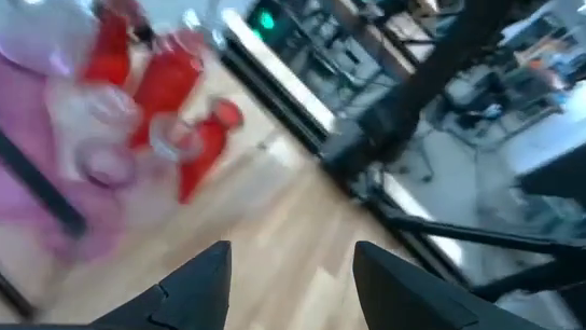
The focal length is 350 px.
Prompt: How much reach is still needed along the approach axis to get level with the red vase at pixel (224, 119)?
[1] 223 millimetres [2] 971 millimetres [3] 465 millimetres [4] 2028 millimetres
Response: 1

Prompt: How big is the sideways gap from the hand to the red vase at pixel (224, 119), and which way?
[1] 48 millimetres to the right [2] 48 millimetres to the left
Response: 2

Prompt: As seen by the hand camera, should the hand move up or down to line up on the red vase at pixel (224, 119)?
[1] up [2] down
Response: 1

